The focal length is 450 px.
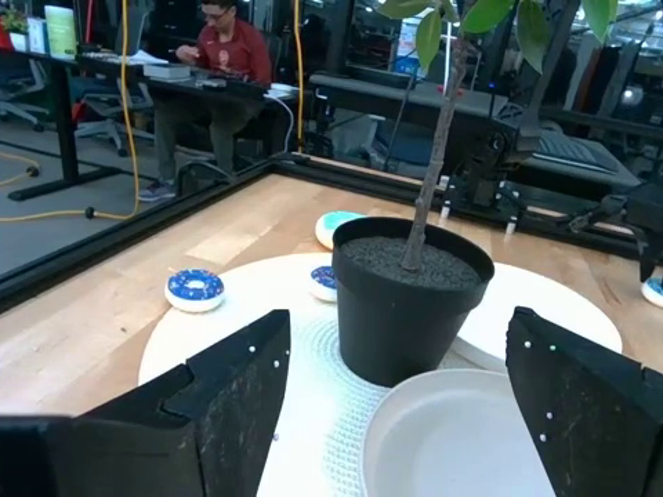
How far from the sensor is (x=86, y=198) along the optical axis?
2615mm

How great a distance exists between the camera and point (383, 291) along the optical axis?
0.951ft

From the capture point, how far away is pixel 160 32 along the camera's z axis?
2.777m

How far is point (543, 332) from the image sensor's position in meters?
0.090

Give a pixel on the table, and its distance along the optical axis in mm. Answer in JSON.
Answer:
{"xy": [287, 229], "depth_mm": 587}

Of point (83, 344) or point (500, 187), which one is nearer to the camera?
point (83, 344)

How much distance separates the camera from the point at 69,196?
2.606 metres

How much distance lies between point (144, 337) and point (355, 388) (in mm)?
169

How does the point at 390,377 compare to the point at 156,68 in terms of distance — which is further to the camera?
the point at 156,68

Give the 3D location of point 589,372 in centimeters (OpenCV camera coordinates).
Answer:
(4.4, 2.1, 7.3)

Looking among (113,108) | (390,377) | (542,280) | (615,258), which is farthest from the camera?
(113,108)

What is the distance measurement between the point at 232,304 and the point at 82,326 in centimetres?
11.7

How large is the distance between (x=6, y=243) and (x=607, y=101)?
12.184 feet

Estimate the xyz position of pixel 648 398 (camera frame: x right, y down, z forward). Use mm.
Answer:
(47, 22, 62)

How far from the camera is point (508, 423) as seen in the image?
0.311 meters

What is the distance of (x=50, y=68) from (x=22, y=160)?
0.888 m

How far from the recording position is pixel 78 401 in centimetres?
29.2

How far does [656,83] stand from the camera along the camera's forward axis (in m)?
2.932
